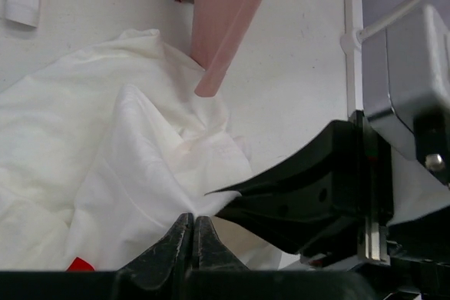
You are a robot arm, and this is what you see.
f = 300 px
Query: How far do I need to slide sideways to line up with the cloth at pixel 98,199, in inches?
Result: left by 3.7 in
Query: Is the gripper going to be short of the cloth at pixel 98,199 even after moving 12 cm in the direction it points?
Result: no
